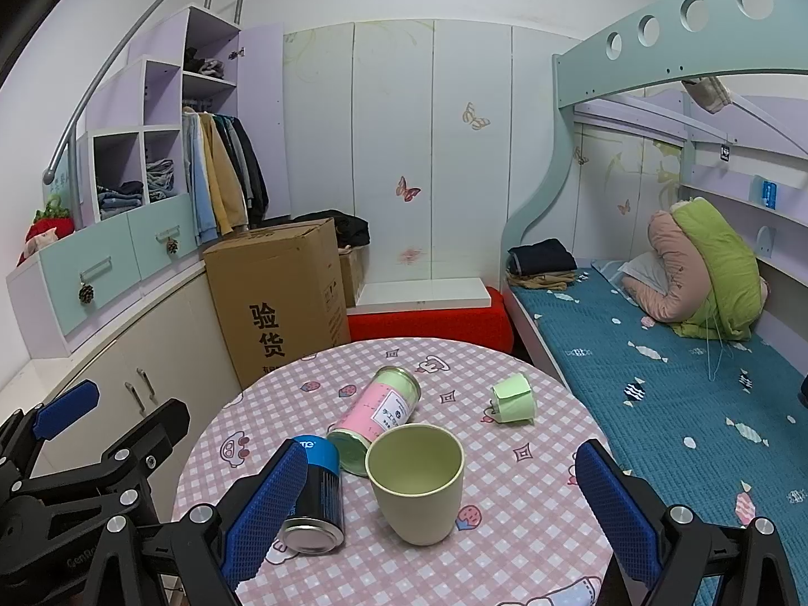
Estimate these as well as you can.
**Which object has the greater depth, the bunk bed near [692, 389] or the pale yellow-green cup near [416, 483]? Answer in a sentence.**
The bunk bed sits farther back.

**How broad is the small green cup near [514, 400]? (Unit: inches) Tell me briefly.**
The small green cup near [514, 400]: about 2.1 inches.

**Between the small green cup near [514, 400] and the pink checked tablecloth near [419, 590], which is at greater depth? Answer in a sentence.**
It's the small green cup.

